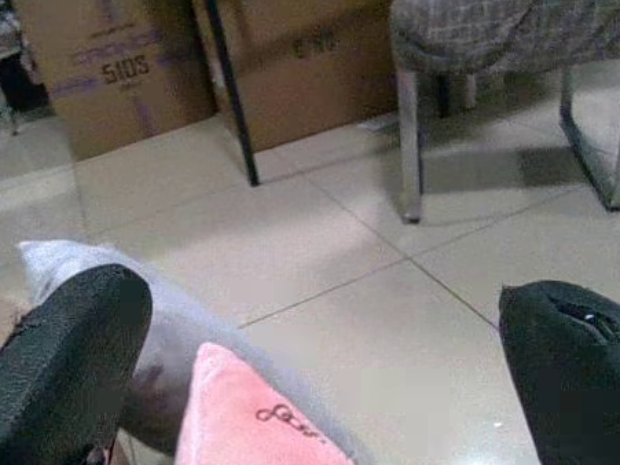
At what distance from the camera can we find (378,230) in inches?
43.92

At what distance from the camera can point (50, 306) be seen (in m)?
0.081

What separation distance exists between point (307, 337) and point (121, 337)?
0.812 meters

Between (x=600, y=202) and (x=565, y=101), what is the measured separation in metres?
0.401

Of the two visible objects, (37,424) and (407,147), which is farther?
(407,147)

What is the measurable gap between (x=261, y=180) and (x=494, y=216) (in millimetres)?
569

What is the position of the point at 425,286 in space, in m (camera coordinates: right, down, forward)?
(0.191, 0.090, 0.944)

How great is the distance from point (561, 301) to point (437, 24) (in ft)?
2.892

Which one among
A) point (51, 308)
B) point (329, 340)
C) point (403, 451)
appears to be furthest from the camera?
point (329, 340)

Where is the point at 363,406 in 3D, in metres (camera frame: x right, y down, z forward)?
(0.072, 0.234, 0.752)

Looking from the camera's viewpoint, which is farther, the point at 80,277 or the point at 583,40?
the point at 583,40

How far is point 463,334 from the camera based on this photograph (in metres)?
0.837

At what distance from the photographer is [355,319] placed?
90.5 cm

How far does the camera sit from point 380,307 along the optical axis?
0.919 meters

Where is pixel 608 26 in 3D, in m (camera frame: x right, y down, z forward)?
(0.434, -0.299, 0.860)

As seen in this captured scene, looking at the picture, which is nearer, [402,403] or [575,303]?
[575,303]

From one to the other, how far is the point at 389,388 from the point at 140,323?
28.23 inches

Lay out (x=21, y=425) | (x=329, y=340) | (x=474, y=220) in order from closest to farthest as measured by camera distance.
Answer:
(x=21, y=425)
(x=329, y=340)
(x=474, y=220)

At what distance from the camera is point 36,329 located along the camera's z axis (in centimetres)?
7.3

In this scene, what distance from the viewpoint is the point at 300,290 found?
99.4 centimetres

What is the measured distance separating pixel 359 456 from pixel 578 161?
83.7 centimetres

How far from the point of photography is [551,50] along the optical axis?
88.6cm

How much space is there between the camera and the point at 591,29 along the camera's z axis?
2.833 feet
